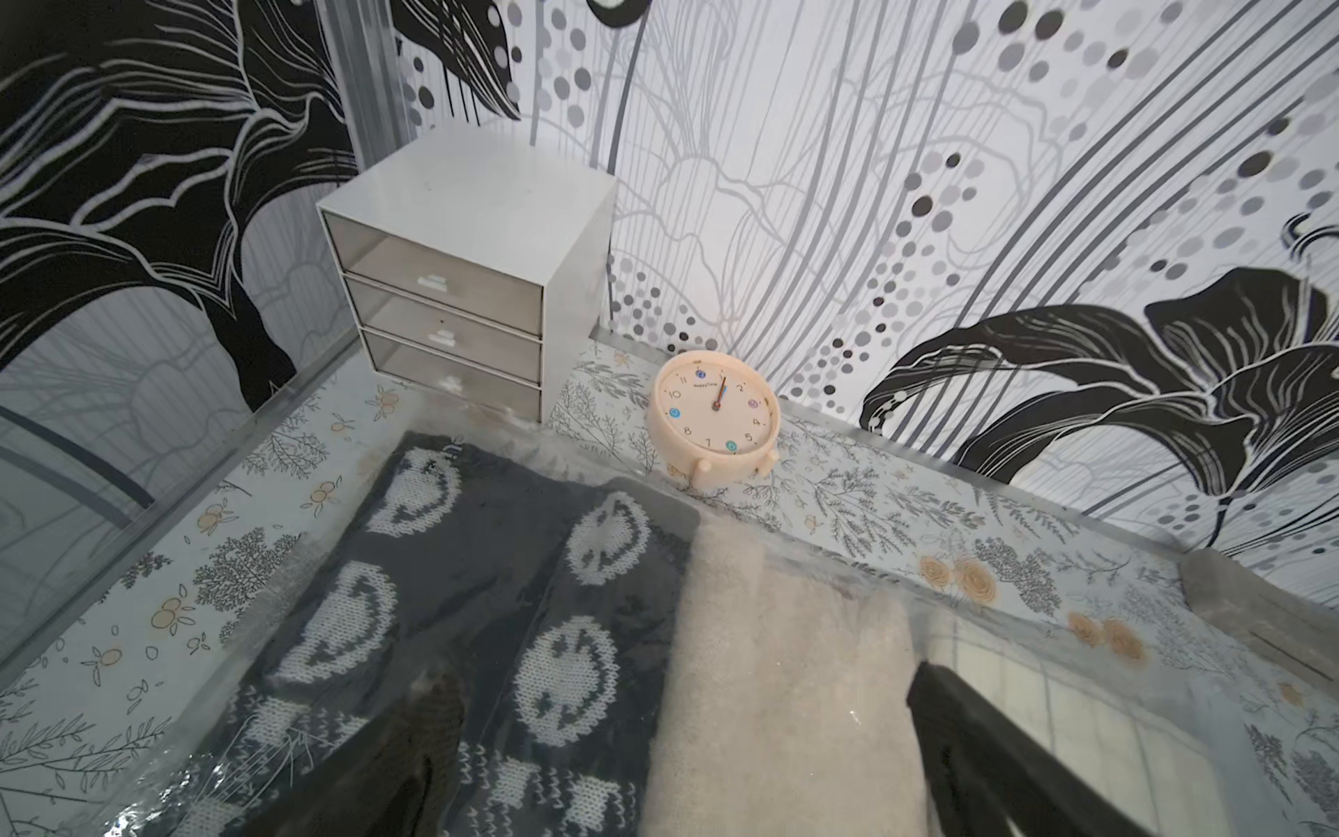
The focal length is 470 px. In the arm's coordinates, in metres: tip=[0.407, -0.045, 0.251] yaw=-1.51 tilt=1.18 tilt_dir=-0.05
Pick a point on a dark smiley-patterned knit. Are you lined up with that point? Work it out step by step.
Dark smiley-patterned knit: pixel (463, 579)
Spot straight below the gripper: (573, 792)
Offset right in the picture ≈ -0.092 m
Offset up in the picture ≈ 0.112 m
Picture right, in the arm's axes = (cos(yaw), sin(yaw)) = (cos(-1.51), sin(-1.51)) = (0.061, -0.998)
Picture up, in the arm's axes = (-sin(yaw), cos(yaw)) = (0.998, 0.061)
Move = offset right * picture right + offset up * picture up = -0.092 * (0.061, -0.998) + 0.112 * (0.998, 0.061) = (0.106, 0.099) m
Goal = tip + move = (0.407, -0.045) + (0.106, 0.099) = (0.513, 0.054) m
Distance to move = sqrt(0.106^2 + 0.099^2) = 0.145 m
Lined up (within 0.02 m)? 0.145 >= 0.02, so no
